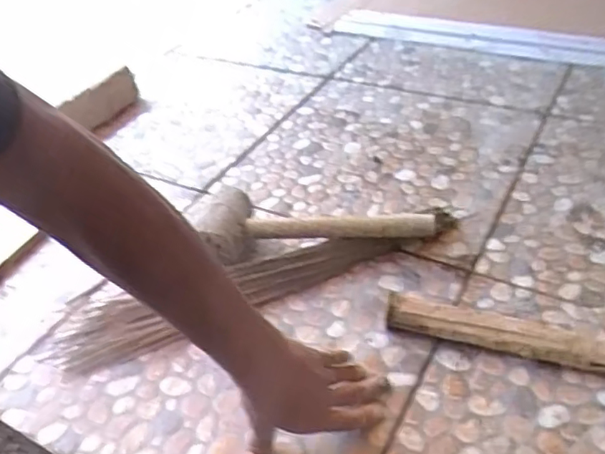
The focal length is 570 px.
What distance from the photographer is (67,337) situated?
642mm

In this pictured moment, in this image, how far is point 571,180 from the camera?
798mm

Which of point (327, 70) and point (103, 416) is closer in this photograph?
point (103, 416)

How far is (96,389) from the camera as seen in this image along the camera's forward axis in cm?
60.2

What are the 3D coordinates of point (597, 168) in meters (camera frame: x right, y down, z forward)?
(0.415, -0.082, 0.808)

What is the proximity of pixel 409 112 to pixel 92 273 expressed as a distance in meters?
0.578

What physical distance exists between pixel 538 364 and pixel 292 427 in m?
0.256

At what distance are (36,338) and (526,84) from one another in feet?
2.855

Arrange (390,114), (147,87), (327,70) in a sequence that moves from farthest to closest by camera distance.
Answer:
(147,87) → (327,70) → (390,114)

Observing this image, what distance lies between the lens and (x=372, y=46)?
1198 mm

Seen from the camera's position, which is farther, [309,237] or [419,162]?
[419,162]

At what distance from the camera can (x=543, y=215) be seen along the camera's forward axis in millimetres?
750

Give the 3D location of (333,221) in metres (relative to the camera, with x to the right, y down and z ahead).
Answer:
(0.037, -0.007, 0.697)

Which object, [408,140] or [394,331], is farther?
[408,140]

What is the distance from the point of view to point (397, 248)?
703 millimetres

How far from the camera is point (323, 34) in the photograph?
50.35 inches

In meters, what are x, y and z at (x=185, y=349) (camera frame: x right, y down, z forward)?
(-0.127, 0.133, 0.625)

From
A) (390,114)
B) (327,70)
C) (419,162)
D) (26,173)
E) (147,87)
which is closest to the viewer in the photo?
(26,173)

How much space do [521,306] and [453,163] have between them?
0.923ft

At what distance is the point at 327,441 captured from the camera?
1.738 feet

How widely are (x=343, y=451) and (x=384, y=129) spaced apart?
1.846 feet

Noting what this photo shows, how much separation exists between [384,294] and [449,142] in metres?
0.349

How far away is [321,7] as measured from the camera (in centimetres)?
145.1
